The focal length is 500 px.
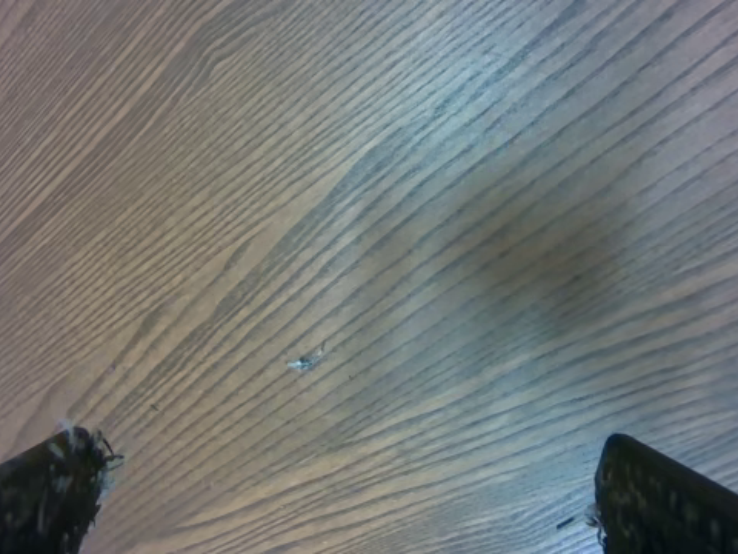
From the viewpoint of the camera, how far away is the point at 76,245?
295 millimetres

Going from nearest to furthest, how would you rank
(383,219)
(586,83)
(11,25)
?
(586,83) → (383,219) → (11,25)

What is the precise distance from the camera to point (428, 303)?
9.74 inches

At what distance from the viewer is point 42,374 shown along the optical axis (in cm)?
32.2

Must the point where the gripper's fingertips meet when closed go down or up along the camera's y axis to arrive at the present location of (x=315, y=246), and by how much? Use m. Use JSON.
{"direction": "up", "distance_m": 0.050}

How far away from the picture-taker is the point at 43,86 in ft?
0.922

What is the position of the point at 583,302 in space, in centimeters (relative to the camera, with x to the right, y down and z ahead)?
(9.8, 1.2, 22.9)

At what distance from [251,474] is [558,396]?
179 mm

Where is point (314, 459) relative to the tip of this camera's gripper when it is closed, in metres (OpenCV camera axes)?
(-0.028, 0.068, 0.185)

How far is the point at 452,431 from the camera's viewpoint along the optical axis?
25.6cm

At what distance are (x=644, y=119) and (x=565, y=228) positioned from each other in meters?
0.054

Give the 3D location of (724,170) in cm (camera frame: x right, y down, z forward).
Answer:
(14.5, -4.4, 20.5)

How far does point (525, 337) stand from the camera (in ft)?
0.782

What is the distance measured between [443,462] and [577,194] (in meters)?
0.148

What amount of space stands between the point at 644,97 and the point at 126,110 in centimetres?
25.6

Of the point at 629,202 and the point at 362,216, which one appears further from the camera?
the point at 362,216

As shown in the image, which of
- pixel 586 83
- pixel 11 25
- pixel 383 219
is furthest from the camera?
pixel 11 25

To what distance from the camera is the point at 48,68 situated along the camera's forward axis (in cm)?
27.8

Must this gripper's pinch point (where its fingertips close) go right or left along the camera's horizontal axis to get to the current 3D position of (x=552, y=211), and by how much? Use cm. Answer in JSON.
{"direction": "right", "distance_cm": 8.5}

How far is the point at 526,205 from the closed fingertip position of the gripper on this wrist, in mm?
166

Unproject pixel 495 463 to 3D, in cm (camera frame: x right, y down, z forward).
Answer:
(6.4, 9.5, 25.4)

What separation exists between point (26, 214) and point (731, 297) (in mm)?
378

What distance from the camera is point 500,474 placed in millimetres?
254

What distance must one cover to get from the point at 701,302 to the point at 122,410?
1.055 ft

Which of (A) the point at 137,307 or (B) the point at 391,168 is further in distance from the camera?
(A) the point at 137,307

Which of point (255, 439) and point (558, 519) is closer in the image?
point (558, 519)

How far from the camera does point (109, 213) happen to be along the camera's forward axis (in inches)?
11.21
